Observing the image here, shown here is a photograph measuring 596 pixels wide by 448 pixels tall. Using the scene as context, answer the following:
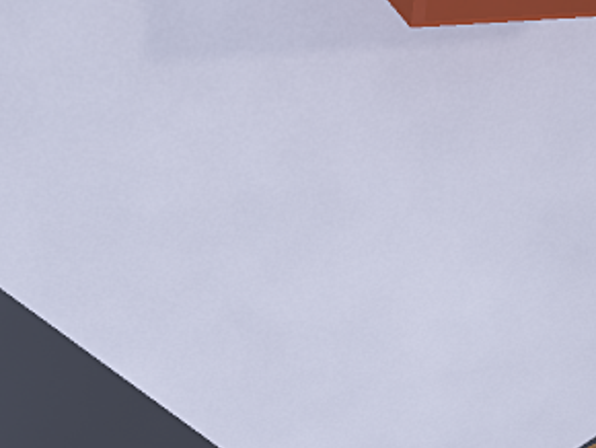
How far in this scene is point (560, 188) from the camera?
206mm

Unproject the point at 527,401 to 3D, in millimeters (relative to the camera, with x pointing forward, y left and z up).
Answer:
(238, -53, -41)

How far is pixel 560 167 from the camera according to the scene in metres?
0.203

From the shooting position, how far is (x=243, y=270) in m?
0.199

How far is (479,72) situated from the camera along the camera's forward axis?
7.38 inches

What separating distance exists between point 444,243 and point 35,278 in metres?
0.081

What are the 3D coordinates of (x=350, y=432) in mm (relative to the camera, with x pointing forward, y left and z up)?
(230, -12, -47)

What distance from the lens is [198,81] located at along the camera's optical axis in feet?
0.575

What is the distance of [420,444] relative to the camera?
0.778 ft

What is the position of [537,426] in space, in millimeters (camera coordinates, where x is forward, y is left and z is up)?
(243, -57, -48)

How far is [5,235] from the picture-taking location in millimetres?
182

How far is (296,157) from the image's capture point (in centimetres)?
18.8

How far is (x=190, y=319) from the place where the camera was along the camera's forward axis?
0.202 meters
